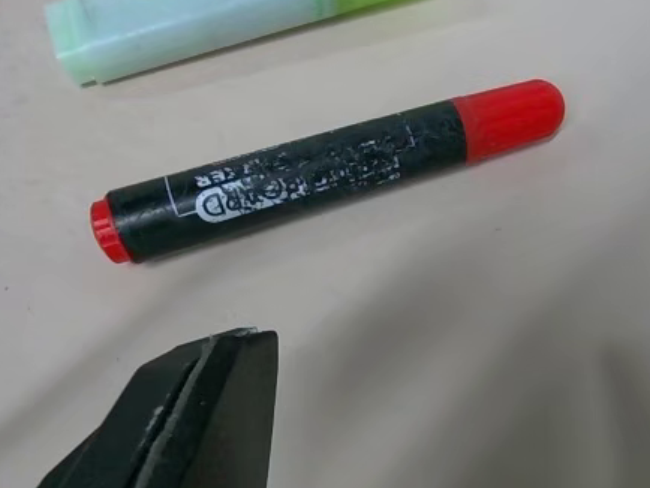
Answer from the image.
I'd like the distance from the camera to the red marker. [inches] approximately 5.5 inches
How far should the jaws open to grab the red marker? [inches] approximately 0.7 inches
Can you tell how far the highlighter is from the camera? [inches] approximately 6.2 inches
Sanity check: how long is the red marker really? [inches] approximately 4.7 inches
